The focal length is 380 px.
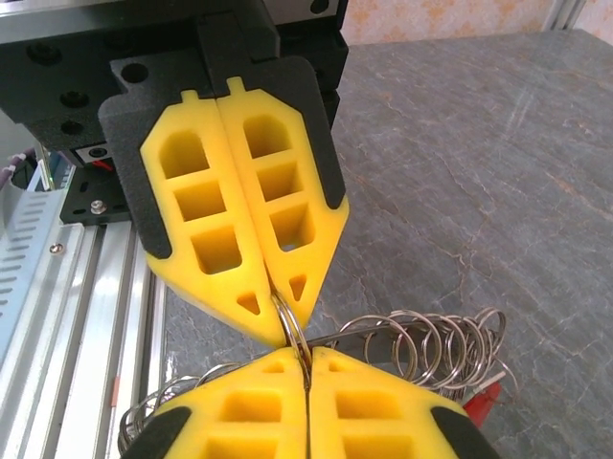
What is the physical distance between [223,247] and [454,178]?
1.125ft

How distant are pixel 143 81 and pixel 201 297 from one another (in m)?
0.054

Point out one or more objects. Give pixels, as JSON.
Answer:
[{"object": "keyring", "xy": [433, 338]}]

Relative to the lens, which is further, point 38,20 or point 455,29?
point 455,29

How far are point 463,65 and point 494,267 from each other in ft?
1.274

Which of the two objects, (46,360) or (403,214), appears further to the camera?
(403,214)

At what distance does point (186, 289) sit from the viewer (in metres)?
0.086

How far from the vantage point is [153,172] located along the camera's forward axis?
0.086 metres

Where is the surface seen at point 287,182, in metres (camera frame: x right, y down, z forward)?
(-0.006, -0.012, 0.100)

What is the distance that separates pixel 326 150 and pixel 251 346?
201 mm

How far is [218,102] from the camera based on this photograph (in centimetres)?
9.1

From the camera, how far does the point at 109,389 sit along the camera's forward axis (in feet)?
0.801

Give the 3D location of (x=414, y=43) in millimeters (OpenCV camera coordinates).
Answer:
(173, -305, 620)

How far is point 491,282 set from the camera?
0.987 feet

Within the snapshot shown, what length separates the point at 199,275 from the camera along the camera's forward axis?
0.087 metres

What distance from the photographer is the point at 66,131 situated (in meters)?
0.109

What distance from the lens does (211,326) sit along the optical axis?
0.273 metres

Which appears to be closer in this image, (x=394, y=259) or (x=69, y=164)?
(x=394, y=259)
